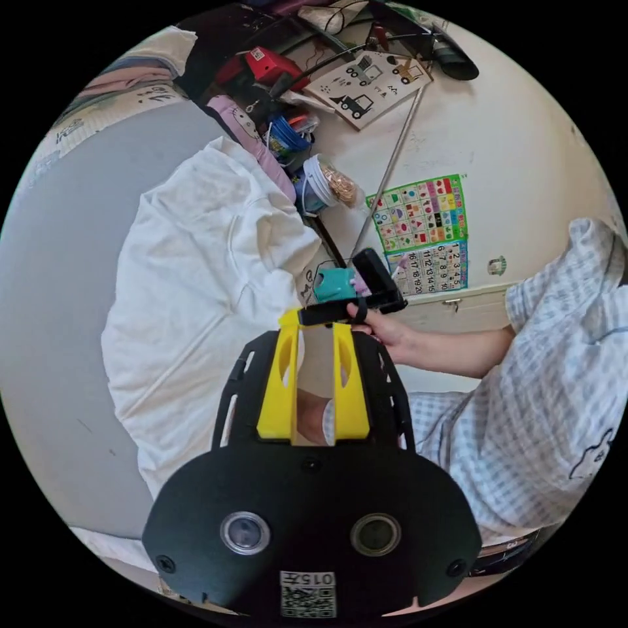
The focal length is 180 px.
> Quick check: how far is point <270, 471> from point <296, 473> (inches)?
around 0.3 inches
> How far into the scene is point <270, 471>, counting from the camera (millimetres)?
around 43 millimetres
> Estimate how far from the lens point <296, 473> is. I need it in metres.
around 0.043 metres
